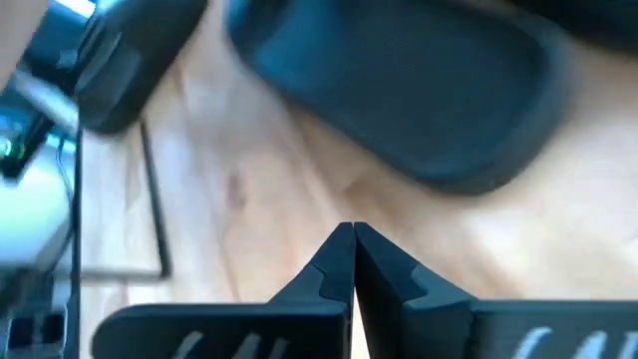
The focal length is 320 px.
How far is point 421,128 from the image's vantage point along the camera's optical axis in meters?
0.135

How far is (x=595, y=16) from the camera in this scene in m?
0.117

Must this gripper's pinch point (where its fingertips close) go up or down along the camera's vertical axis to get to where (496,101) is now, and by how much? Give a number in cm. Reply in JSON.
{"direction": "up", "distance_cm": 4.8}

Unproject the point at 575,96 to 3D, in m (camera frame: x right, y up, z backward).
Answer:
(0.103, 0.035, -0.131)

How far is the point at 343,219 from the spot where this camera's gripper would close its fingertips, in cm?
7.1

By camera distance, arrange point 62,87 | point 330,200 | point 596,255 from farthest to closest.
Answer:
point 62,87
point 330,200
point 596,255

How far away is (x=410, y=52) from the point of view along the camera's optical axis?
0.150 meters

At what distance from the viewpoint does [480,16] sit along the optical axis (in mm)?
131

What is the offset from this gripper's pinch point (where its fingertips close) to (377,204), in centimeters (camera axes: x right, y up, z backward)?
(1.7, 0.6, -6.2)

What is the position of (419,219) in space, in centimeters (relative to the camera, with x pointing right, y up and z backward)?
(4.6, -1.9, -15.6)

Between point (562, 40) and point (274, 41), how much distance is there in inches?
6.21

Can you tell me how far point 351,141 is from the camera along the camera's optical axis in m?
0.191

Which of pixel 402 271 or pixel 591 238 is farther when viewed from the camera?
pixel 591 238

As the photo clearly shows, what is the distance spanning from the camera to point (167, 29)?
336mm

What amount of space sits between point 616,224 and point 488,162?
50mm

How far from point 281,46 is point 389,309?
0.608ft

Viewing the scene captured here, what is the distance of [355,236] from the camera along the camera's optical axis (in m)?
0.091

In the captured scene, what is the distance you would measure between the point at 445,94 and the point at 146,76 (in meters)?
0.339

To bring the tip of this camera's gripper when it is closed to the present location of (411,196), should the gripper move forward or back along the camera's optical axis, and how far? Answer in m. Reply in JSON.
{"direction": "forward", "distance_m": 0.052}

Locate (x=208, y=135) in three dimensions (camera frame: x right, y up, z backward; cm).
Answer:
(-10.0, 4.0, -28.0)

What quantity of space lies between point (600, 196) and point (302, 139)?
0.155 meters

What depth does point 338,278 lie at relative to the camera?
67 mm

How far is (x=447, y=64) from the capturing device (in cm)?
13.6

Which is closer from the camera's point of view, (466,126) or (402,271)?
(402,271)

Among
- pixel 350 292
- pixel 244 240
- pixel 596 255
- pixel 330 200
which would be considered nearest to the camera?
pixel 350 292

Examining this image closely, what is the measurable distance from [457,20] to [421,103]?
39mm

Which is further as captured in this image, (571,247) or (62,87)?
(62,87)
